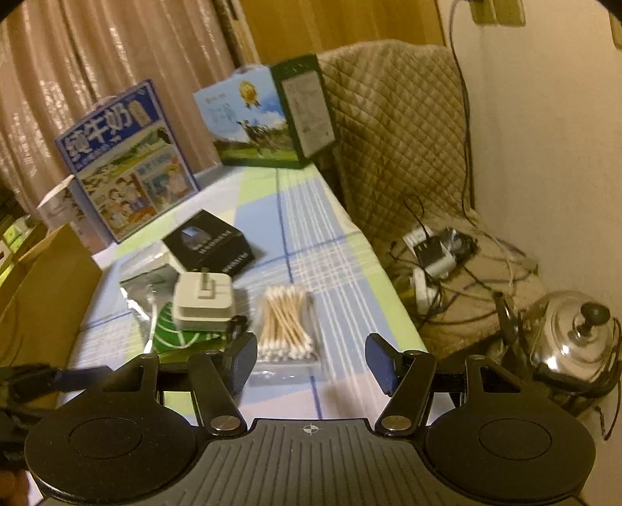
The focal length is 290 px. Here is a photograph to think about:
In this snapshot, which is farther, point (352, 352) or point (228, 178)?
point (228, 178)

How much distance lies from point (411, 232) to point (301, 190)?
1.240 ft

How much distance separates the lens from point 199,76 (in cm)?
114.4

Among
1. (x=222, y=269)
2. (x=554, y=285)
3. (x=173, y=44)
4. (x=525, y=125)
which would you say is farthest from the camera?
(x=173, y=44)

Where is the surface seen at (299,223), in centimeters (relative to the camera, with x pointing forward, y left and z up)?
(39.1, 1.6, 6.1)

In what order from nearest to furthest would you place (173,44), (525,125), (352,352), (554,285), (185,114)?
1. (352,352)
2. (525,125)
3. (554,285)
4. (173,44)
5. (185,114)

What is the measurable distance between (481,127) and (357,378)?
743 mm

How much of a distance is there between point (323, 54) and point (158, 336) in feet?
2.145

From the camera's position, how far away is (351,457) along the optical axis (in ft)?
0.155

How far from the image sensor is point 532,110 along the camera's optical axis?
1.351ft

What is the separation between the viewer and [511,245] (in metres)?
0.656

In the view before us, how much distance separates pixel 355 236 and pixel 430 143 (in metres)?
0.520

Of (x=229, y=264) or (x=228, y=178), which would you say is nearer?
(x=229, y=264)

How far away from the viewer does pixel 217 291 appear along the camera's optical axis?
0.934 feet

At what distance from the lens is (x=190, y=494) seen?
0.035 metres

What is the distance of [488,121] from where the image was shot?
1.882 ft

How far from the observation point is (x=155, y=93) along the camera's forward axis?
430 mm

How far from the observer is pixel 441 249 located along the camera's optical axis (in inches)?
23.95

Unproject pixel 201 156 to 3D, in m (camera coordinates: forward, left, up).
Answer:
(1.434, 0.596, 0.615)

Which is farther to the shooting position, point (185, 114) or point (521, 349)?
point (185, 114)

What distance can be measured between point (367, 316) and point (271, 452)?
0.212m

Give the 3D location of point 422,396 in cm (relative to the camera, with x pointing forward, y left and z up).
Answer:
(6.6, -2.9, -3.3)

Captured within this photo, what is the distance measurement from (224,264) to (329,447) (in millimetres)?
302
